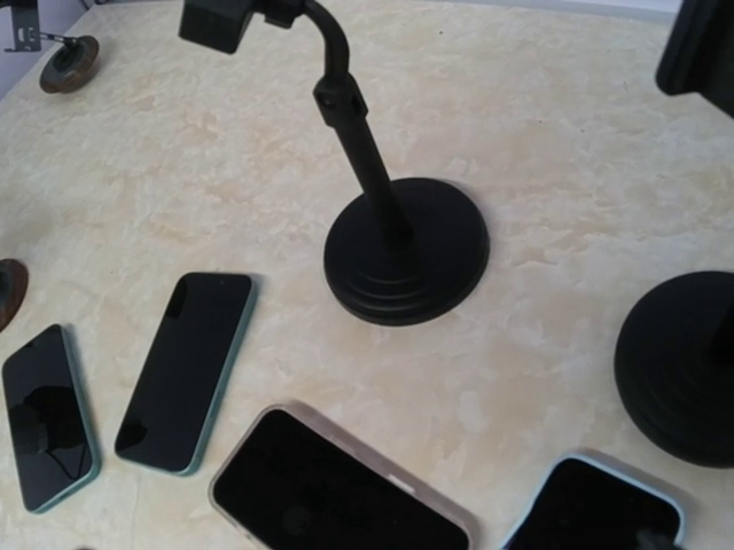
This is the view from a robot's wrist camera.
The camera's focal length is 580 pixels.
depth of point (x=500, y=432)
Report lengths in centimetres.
It's about 31.3 centimetres away.

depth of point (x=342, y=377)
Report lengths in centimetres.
It's about 36.0 centimetres away.

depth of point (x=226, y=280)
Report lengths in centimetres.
It's about 41.8 centimetres away.

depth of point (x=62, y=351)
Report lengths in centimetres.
It's about 43.3 centimetres away.

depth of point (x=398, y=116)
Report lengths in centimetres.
It's about 47.0 centimetres away.

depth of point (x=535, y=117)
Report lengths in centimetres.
It's about 42.7 centimetres away.

